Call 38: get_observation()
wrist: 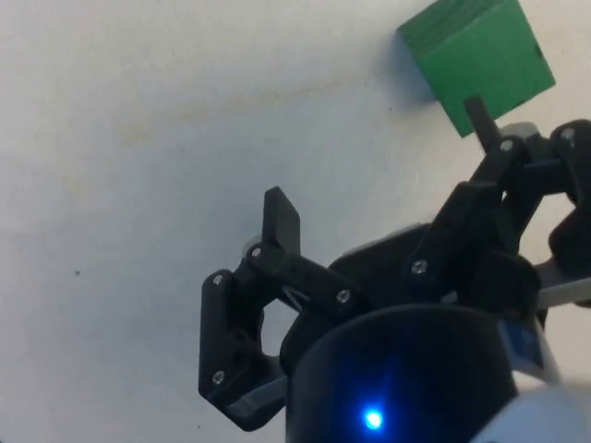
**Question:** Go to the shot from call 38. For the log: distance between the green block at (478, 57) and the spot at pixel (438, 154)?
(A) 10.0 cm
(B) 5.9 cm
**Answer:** (A) 10.0 cm

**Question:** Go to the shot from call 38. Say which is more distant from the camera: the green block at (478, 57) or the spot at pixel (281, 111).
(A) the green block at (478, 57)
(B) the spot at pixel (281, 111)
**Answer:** (B) the spot at pixel (281, 111)

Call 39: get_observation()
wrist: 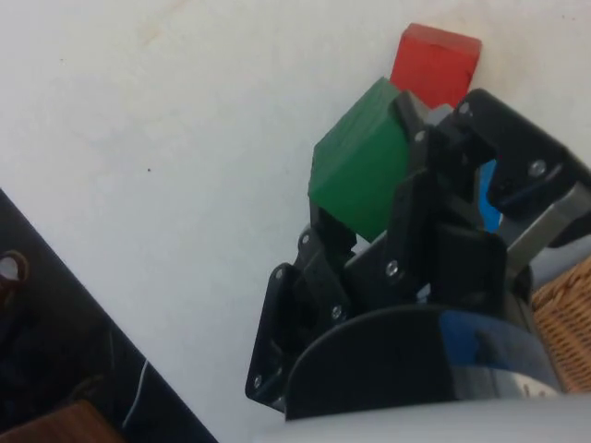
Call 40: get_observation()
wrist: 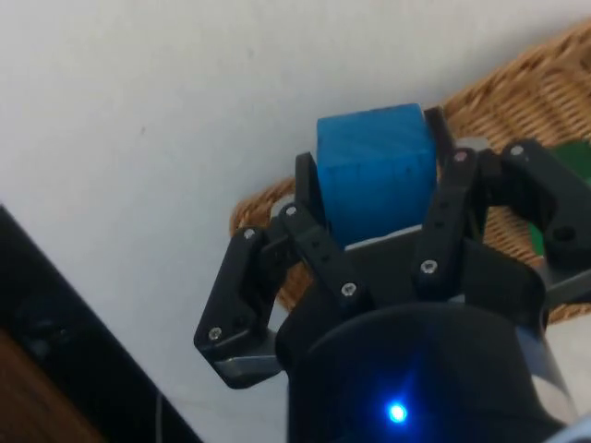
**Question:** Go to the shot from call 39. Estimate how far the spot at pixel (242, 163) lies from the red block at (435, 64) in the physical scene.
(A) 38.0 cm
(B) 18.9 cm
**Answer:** (B) 18.9 cm

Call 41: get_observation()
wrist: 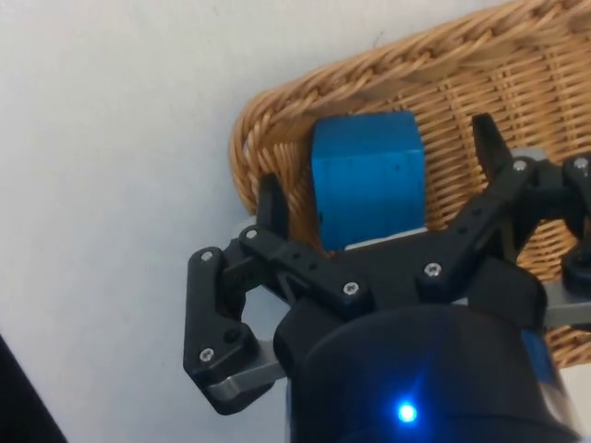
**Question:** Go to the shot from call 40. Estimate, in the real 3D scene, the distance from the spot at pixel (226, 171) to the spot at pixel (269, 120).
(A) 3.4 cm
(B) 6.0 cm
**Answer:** (B) 6.0 cm

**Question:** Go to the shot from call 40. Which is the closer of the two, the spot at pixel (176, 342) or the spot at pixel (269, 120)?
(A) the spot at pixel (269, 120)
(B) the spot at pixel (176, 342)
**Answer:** (A) the spot at pixel (269, 120)

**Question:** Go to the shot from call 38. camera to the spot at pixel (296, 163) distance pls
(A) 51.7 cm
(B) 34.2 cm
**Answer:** (B) 34.2 cm

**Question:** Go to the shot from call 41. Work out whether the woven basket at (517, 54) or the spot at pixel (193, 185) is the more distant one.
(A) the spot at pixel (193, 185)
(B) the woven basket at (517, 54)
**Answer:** (A) the spot at pixel (193, 185)

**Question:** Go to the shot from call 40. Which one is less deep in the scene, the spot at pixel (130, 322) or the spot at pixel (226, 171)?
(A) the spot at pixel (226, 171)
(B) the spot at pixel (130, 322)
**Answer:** (A) the spot at pixel (226, 171)

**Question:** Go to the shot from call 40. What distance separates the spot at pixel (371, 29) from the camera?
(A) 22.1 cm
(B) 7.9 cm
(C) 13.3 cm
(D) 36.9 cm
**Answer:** (D) 36.9 cm

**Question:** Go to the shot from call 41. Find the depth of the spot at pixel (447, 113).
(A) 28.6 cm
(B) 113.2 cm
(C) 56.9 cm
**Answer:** (A) 28.6 cm

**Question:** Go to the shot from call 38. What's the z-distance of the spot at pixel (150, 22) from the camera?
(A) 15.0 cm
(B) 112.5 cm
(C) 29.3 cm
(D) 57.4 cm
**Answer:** (C) 29.3 cm

